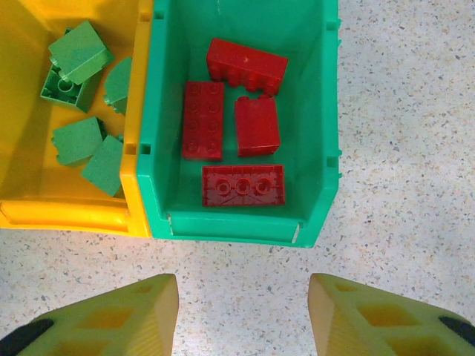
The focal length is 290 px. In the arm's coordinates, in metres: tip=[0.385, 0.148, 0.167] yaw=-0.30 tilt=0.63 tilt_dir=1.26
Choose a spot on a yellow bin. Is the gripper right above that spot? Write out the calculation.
Yellow bin: pixel (74, 211)
Where the gripper would land: (240, 252)
Gap right in the picture: about -0.119 m
Gap up in the picture: about 0.033 m
Picture right, in the arm's axes = (cos(yaw), sin(yaw)) = (cos(-0.30), sin(-0.30)) = (0.955, -0.296)
Picture up, in the arm's axes = (-sin(yaw), cos(yaw)) = (0.296, 0.955)
Move = gap right * picture right + gap up * picture up = -0.119 * (0.955, -0.296) + 0.033 * (0.296, 0.955) = (-0.104, 0.067) m
Goal = tip + move = (0.385, 0.148) + (-0.104, 0.067) = (0.281, 0.215) m
Length of the move = sqrt((-0.104)^2 + 0.067^2) = 0.124 m
Lined up (within 0.02 m)? 0.124 >= 0.02, so no
